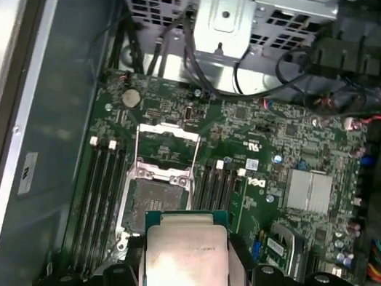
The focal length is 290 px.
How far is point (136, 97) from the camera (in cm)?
31.8
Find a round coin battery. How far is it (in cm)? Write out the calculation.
Position in the image: (130, 97)
Opposite edges: (130, 88), (130, 108)
Size in the image = 108 − 88 = 20 px
Real size ≈ 2.2 cm
Distance = focal length × real size / size in the image = 290 × 2.2 / 20 = 31.9 cm
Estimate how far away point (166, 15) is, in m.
0.31
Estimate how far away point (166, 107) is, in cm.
32.2
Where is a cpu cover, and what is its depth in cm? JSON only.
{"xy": [168, 127], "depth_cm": 31.8}
